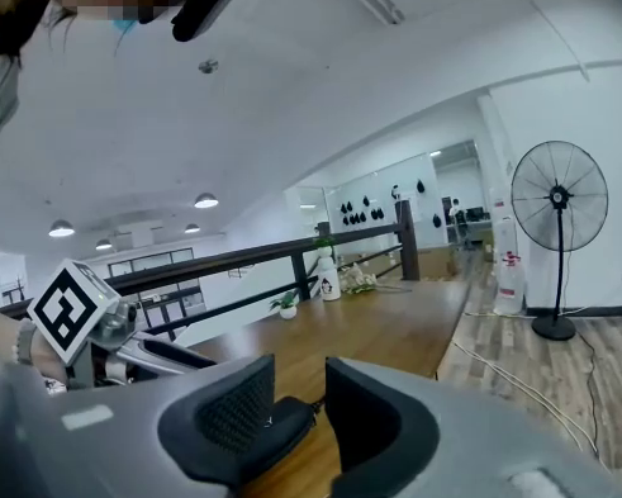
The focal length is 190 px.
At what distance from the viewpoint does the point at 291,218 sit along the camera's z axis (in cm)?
368.8

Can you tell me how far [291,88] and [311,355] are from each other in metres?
3.424

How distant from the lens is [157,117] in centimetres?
207.7

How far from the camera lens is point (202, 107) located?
2.296 metres

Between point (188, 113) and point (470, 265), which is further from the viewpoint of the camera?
point (470, 265)

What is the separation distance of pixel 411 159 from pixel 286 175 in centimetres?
234.6

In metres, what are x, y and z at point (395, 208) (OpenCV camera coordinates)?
(0.954, -0.464, 2.072)

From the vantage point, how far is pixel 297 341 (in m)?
0.497

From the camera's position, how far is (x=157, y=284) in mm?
579

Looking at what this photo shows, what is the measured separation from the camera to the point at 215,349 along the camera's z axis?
0.504 metres

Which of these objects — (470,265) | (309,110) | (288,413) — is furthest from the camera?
(470,265)

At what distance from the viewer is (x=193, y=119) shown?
245.4 cm

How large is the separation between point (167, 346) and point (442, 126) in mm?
4111

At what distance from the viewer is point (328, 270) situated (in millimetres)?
791

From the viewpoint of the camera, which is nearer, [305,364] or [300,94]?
[305,364]

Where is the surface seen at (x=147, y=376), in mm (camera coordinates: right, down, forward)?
(-136, 105, 108)

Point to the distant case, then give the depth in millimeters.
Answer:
(284,423), 185 millimeters

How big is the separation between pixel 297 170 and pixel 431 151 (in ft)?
7.839
